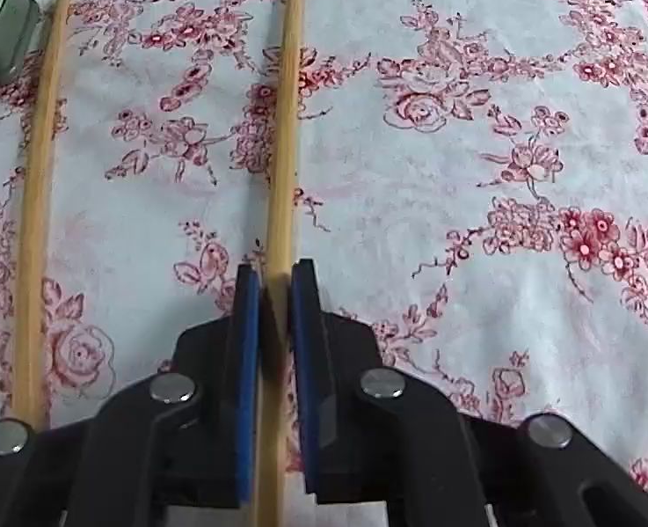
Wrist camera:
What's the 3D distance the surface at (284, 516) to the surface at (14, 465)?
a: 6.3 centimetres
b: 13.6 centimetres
a
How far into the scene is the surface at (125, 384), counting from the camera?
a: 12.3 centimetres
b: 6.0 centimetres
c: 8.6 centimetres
a
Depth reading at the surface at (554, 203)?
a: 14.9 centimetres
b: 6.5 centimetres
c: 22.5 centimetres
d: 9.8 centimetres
a
